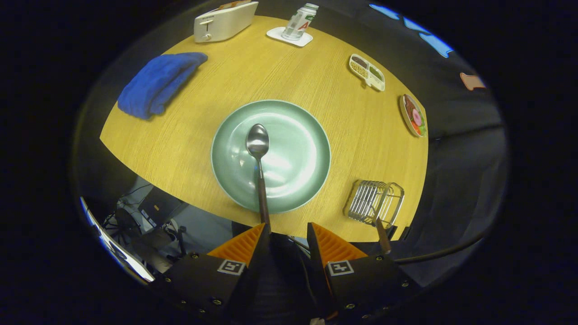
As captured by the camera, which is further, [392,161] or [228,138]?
[392,161]

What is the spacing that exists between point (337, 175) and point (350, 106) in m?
0.197

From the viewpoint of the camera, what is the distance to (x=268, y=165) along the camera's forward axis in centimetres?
24.1

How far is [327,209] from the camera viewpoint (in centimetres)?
28.4

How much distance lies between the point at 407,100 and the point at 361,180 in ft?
1.601

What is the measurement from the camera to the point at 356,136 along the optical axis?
1.028 feet

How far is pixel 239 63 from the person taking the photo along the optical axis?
22.9 cm

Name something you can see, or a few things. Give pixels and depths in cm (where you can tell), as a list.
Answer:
- round wooden table (189, 135): 20.3 cm
- white toaster (223, 20)
- pale green plate (311, 135): 26.0 cm
- wire cutlery holder (375, 201)
- metal spoon (258, 149): 22.8 cm
- blue towel (158, 83)

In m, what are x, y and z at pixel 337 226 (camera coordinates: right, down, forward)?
(0.102, 0.149, 0.296)

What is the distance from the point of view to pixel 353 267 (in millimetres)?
62

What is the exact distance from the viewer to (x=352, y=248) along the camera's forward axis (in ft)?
0.300

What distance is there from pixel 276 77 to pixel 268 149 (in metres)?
0.183

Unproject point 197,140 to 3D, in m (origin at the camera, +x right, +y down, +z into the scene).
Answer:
(-0.159, -0.054, 0.208)

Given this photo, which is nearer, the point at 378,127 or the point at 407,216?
the point at 378,127

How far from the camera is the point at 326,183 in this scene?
0.934 feet

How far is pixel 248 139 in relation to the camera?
0.737ft

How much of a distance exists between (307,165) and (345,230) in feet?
0.669

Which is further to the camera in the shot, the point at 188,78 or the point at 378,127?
the point at 378,127
